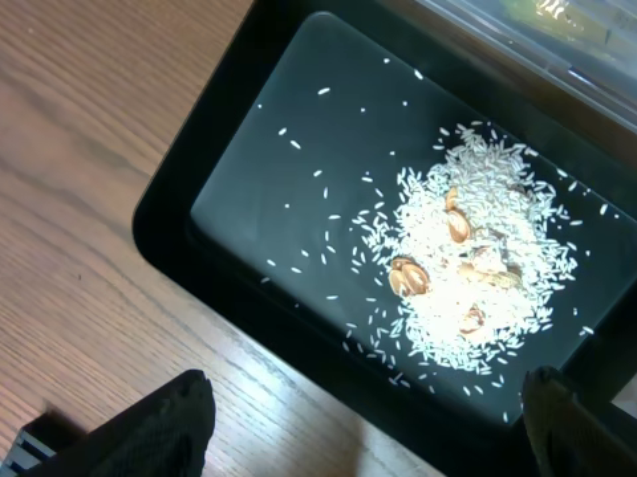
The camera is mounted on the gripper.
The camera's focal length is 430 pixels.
Q: How far away does the black tray located at <163, 239> sit from the point where this was shot, in cm?
A: 27.7
Q: distance from camera to the spot at <489, 396>, in cm?
A: 26.1
Q: What's the camera's distance to the spot at <339, 248>, in cm?
A: 27.1
Q: Between the spot at <628, 293> and the black tray located at <163, 239>, how far is it, in cm?
A: 28.1
Q: how far apart the spot at <339, 248> and the spot at <539, 431>
In cm, please.
A: 19.1
